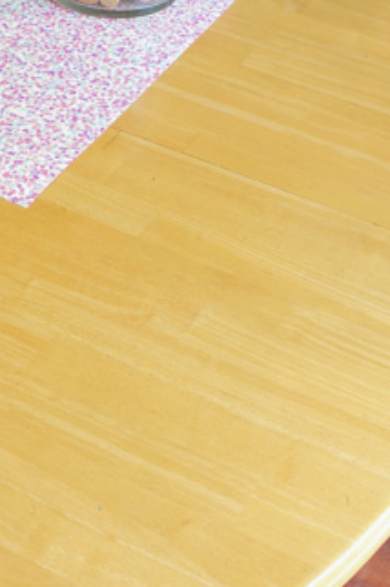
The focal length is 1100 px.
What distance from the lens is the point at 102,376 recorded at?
76cm

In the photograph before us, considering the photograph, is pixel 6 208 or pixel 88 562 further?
pixel 6 208

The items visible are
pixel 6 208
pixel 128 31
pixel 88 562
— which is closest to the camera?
pixel 88 562

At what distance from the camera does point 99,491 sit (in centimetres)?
69

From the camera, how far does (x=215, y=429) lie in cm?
74

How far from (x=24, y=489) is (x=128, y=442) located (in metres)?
0.08

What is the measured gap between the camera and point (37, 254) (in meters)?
0.84

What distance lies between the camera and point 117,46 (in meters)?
1.08

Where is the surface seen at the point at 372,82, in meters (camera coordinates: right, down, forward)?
(0.17, -0.20, 1.08)

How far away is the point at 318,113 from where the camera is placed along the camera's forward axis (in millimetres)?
1024

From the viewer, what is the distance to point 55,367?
2.49 feet

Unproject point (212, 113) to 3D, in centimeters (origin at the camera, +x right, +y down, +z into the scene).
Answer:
(2, -16, 101)

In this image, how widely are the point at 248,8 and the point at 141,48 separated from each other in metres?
0.15

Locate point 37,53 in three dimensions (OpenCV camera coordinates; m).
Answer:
(-0.15, -0.23, 1.06)

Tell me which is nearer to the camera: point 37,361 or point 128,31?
point 37,361

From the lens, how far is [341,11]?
3.86 feet

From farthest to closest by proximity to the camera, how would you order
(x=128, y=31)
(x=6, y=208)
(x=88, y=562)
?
(x=128, y=31) > (x=6, y=208) > (x=88, y=562)

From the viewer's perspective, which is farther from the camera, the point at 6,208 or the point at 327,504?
the point at 6,208

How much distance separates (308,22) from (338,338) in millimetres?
464

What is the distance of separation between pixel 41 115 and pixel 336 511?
46 centimetres

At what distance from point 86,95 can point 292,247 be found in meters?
0.26

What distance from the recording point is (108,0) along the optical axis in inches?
43.7

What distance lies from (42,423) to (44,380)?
4cm
